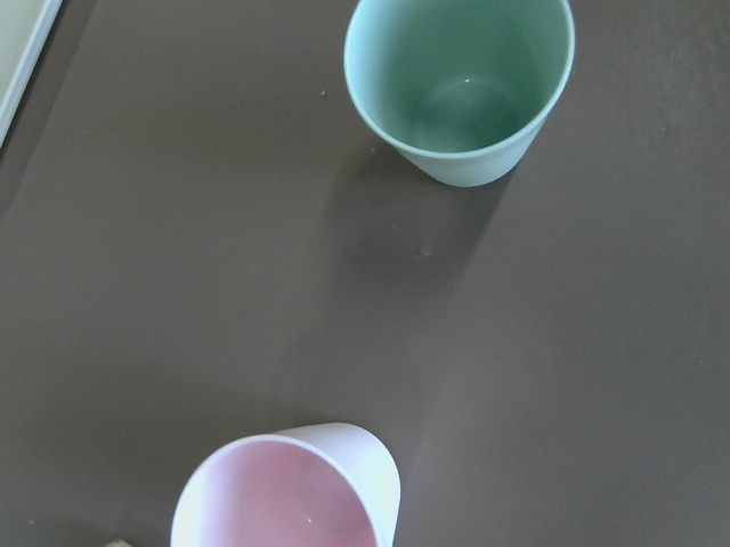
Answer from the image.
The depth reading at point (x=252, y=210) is 280 mm.
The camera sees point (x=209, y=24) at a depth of 297 mm.
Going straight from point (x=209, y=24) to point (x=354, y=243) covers 154 mm.
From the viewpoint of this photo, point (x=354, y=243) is 264 mm away.
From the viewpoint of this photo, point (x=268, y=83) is 284 mm away.
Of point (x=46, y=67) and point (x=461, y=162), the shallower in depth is point (x=461, y=162).
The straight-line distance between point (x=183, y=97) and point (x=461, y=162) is 191 mm.
